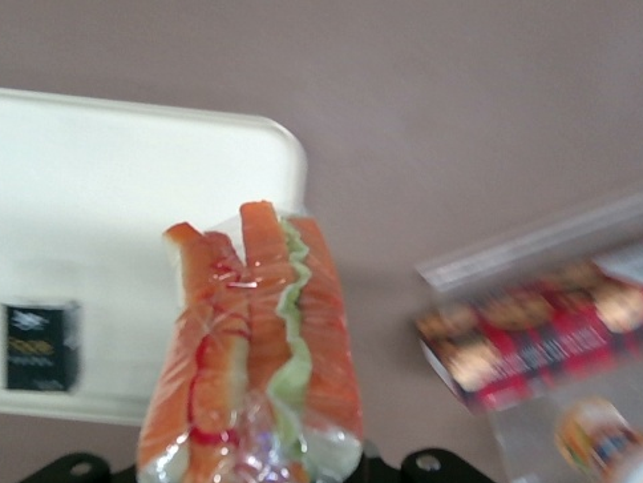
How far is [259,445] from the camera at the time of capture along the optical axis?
0.10 m

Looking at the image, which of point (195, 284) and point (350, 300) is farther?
point (350, 300)

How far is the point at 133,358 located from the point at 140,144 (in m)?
0.18

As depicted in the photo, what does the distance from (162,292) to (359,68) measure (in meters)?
0.25

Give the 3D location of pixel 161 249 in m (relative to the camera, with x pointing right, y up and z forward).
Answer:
(-0.135, -0.007, 0.426)

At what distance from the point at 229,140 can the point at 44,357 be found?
0.757 feet

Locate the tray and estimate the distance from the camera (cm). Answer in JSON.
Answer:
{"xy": [35, 208], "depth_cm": 41.5}

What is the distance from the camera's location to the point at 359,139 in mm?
430

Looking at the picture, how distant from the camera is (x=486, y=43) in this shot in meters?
0.43

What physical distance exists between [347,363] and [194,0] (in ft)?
1.25

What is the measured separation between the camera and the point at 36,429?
43.9 centimetres

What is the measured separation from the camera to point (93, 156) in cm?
41.3

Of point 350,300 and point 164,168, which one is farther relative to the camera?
point 350,300

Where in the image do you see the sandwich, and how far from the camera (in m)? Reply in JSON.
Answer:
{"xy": [253, 366], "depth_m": 0.110}

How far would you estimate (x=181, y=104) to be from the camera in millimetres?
415

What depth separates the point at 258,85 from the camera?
41.8cm

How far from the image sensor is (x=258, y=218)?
15.7 centimetres

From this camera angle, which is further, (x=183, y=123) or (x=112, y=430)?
(x=112, y=430)

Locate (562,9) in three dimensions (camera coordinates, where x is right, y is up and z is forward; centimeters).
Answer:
(20.2, 19.4, 42.9)
